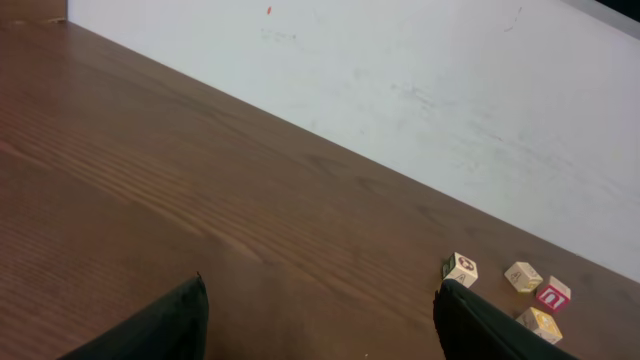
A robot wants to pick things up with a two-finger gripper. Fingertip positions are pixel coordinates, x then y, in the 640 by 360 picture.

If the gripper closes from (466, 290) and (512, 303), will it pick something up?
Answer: No

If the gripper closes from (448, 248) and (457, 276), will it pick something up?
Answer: No

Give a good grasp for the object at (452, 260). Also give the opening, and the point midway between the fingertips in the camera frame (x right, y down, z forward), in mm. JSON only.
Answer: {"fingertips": [[436, 266], [473, 285]], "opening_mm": 52, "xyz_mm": [170, 121, 413]}

